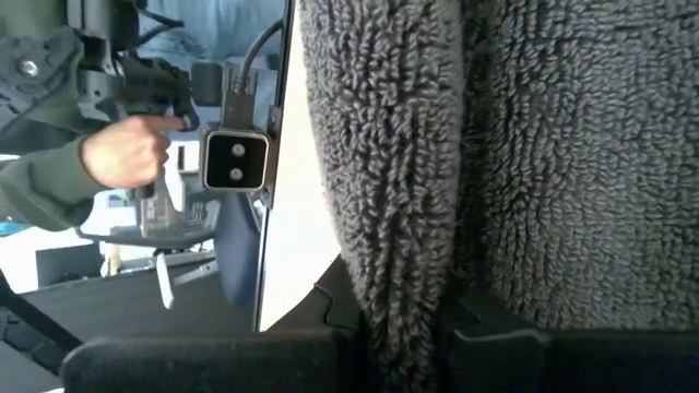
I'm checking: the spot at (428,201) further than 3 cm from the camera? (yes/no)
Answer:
yes
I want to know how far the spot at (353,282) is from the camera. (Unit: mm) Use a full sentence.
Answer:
Relative to the camera, the spot at (353,282) sits at a depth of 73 mm.
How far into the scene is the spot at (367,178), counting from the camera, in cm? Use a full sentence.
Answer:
The estimated depth of the spot at (367,178) from the camera is 6.9 cm.
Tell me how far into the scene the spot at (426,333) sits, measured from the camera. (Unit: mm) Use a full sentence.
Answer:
In this image, the depth of the spot at (426,333) is roughly 67 mm.
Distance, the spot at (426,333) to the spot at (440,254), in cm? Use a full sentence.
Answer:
In the real scene, the spot at (426,333) and the spot at (440,254) are separated by 1.5 cm, point to point.
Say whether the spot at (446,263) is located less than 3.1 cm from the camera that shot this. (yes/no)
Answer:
no
